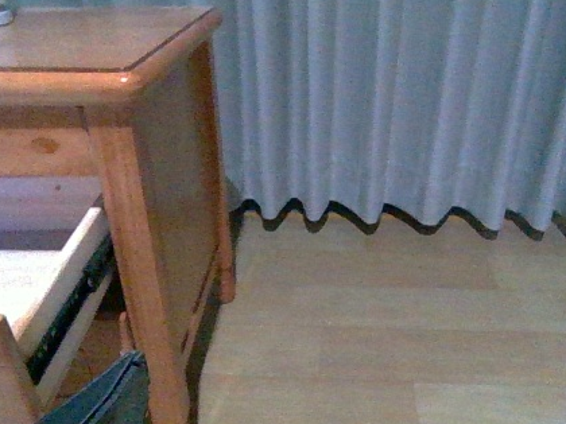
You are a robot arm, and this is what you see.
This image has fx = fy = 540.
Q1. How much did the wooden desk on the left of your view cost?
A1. I can't tell the desk's price from this photo.

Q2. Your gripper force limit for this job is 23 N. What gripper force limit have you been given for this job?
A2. 23 N

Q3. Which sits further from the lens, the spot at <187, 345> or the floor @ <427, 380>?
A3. Farther: the floor @ <427, 380>

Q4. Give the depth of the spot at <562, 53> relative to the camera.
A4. It's about 38.9 inches away.

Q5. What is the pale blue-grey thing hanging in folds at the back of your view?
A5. A curtain

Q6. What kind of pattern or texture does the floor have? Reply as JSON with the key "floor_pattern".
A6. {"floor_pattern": "wood-grain planks"}

